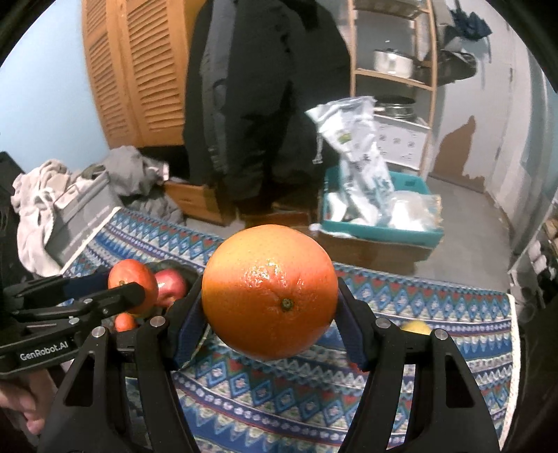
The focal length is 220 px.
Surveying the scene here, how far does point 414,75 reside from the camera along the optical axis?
0.529 metres

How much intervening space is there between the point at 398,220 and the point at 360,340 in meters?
0.535

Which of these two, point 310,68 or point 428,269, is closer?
point 310,68

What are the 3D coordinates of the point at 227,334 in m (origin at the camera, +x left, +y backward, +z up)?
(0.018, -0.082, -0.046)

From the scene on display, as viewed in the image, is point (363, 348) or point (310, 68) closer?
point (363, 348)

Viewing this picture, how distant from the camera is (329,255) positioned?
0.591 m

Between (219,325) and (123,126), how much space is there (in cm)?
114.7

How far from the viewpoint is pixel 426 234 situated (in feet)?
1.465

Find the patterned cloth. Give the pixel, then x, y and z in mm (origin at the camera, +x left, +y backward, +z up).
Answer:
(419, 296), at (-271, -307, -130)

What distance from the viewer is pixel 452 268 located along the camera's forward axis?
73.2 cm

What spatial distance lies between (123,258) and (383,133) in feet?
2.803

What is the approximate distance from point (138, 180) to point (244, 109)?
58.3cm

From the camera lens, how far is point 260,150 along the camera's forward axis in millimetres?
591

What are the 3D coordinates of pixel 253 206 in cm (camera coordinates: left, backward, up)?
(6.9, -90.7, 8.0)

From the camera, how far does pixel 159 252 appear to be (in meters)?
0.460

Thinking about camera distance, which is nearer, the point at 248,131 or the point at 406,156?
the point at 248,131

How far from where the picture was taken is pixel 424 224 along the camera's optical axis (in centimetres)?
46.9

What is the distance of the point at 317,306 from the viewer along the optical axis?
0.264ft
